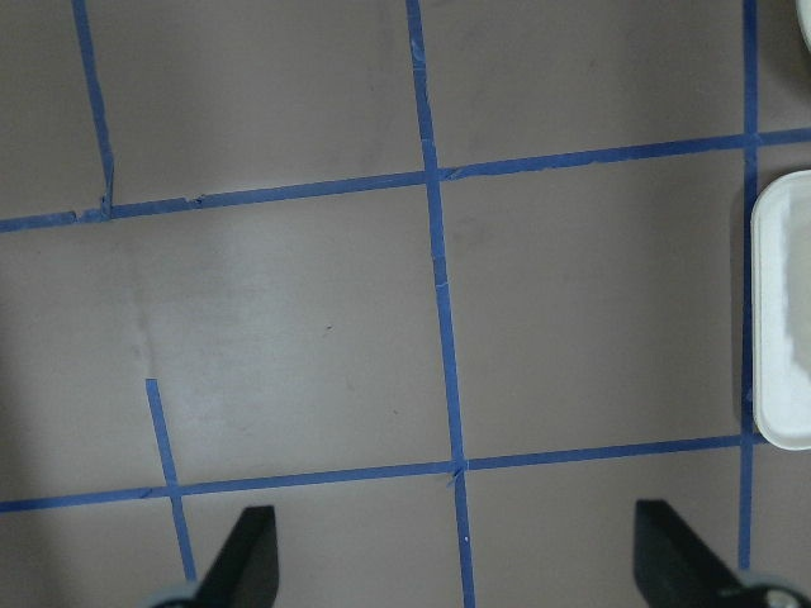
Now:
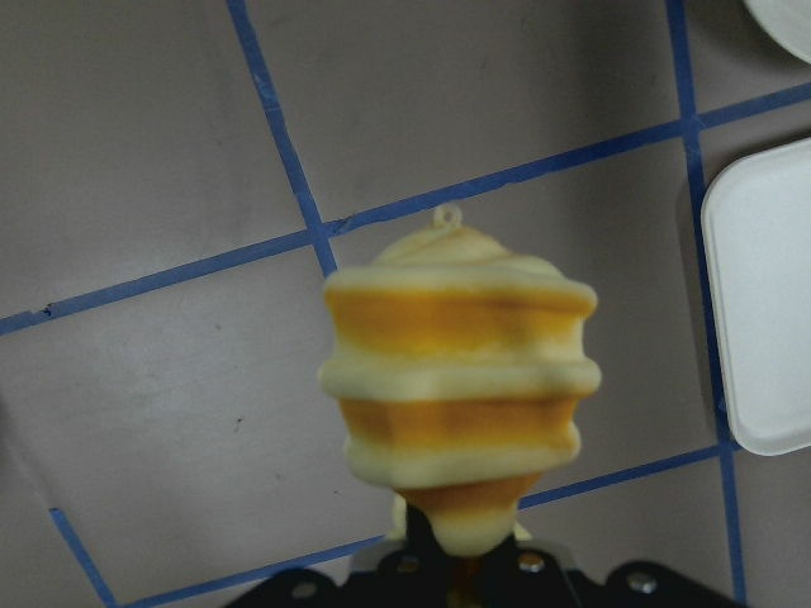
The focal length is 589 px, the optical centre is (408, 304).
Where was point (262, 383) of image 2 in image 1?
[357, 297]
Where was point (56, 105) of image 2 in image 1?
[254, 36]
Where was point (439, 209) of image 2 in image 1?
[534, 173]
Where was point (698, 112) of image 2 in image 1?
[759, 130]
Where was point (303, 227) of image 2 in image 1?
[421, 168]
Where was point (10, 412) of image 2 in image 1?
[142, 282]
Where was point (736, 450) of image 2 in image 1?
[758, 441]
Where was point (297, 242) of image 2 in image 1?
[414, 180]
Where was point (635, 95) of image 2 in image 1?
[709, 108]
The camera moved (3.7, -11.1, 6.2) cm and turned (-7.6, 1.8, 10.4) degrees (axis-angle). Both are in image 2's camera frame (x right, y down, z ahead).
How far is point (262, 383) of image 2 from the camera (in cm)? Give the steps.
In image 1: (357, 297)
Lens distortion: small
Without the rotation = (357, 297) rotated by (7.6, -1.8, -10.4) degrees = (330, 230)
Shift in y = 230 - 383 = -153 px
Pixels from centre = 230 - 304 = -74 px
Depth = (focal length · move down - pixels from centre · move ahead) / shift = (589 · (-11.1) - (-74) · 6.2) / (-153) = (-6537.9 - (-458.8)) / (-153) = -6079.1 / (-153) = 39.7 cm
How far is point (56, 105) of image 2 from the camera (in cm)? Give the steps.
In image 1: (254, 36)
Lens distortion: small
Without the rotation = (254, 36) rotated by (7.6, -1.8, -10.4) degrees = (165, -30)
Shift in y = -30 - 105 = -135 px
Pixels from centre = -30 - 304 = -334 px
Depth = (focal length · move down - pixels from centre · move ahead) / shift = (589 · (-11.1) - (-334) · 6.2) / (-135) = (-6537.9 - (-2070.8)) / (-135) = -4467.1 / (-135) = 33.1 cm
